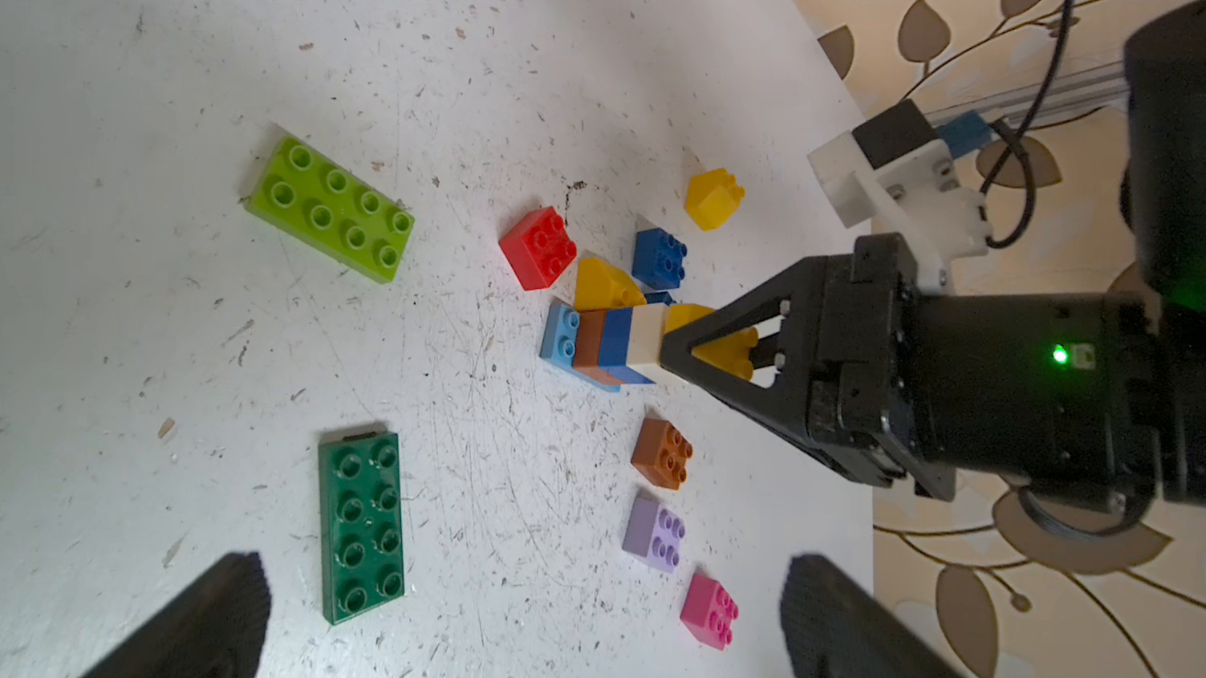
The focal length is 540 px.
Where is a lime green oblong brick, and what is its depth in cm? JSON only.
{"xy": [311, 196], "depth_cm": 21.4}
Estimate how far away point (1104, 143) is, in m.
0.678
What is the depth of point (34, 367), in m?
0.163
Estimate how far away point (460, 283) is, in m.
0.273
